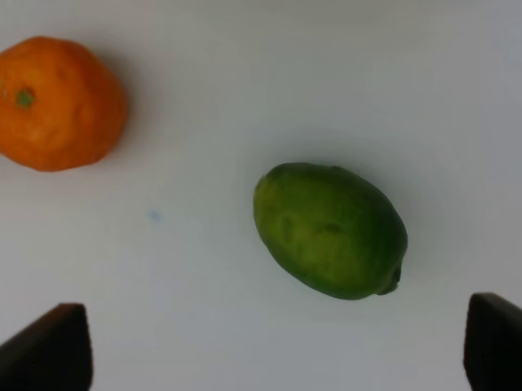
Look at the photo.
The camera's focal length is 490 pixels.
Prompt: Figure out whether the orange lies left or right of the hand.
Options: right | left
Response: left

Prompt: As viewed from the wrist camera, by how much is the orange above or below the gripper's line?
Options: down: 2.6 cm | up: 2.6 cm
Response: up: 2.6 cm

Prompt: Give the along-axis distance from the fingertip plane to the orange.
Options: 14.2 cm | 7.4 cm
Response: 14.2 cm

